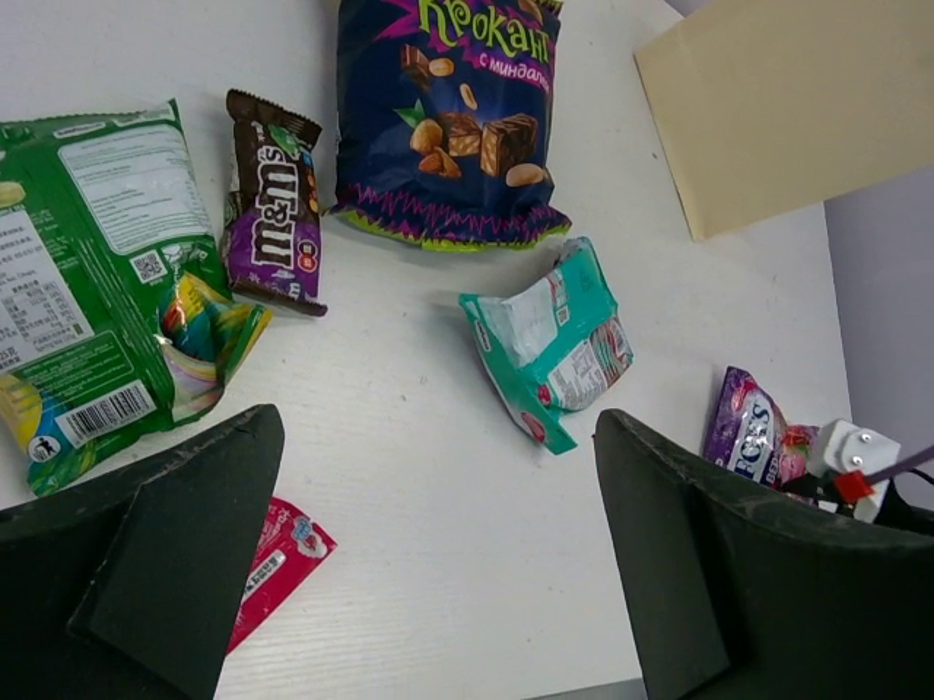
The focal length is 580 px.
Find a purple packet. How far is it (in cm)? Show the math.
Position in the image: (270, 247)
Opposite edges: (227, 205), (317, 202)
Apparent size = √((317 − 227)² + (205 − 202)²) = 90 px
Physical size ≈ 5.0 cm
Distance from the camera = focal length × physical size ÷ apparent size = 580 × 5.0 ÷ 90 = 32.2 cm
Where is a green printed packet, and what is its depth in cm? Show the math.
Position in the image: (124, 331)
Opposite edges: (25, 121), (163, 429)
Apparent size = √((163 − 25)² + (429 − 121)²) = 338 px
Physical size ≈ 15.3 cm
Distance from the camera = focal length × physical size ÷ apparent size = 580 × 15.3 ÷ 338 = 26.3 cm
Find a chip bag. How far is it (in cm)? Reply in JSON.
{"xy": [445, 83], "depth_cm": 35.6}
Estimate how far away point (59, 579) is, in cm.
7.0
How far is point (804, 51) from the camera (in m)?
0.49
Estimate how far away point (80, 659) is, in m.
0.07
